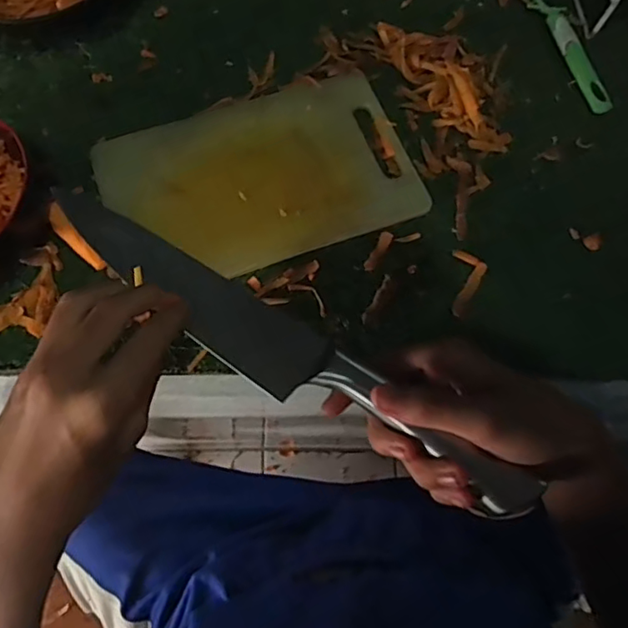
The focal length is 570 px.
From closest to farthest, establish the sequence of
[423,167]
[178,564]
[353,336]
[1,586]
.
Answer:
[1,586]
[353,336]
[423,167]
[178,564]

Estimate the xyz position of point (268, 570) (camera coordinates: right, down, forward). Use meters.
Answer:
(-0.041, 0.218, 0.531)

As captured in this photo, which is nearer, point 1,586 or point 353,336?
point 1,586

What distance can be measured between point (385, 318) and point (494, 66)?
0.893 ft

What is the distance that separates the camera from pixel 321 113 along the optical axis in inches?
18.34

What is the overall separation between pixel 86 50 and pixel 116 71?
40 millimetres

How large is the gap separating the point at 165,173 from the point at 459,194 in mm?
239

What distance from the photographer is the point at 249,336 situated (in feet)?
1.059

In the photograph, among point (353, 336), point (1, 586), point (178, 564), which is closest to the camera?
point (1, 586)

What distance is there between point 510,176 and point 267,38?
0.831 feet

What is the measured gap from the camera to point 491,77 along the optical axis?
503 millimetres

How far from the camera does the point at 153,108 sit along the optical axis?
46.9 cm

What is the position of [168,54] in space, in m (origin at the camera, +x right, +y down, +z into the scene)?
(-0.134, -0.238, 0.487)

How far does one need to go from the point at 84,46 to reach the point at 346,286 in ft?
1.086

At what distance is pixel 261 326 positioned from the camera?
32.8 centimetres

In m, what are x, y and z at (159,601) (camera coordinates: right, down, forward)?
(-0.144, 0.259, 0.562)

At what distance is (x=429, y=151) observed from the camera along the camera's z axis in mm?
471

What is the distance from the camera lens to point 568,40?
1.697ft

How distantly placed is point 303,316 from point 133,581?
34.5 cm

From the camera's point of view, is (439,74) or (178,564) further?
(178,564)

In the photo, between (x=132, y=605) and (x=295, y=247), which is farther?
(x=132, y=605)

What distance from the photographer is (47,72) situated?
0.476m

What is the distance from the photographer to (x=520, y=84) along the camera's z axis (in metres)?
0.503
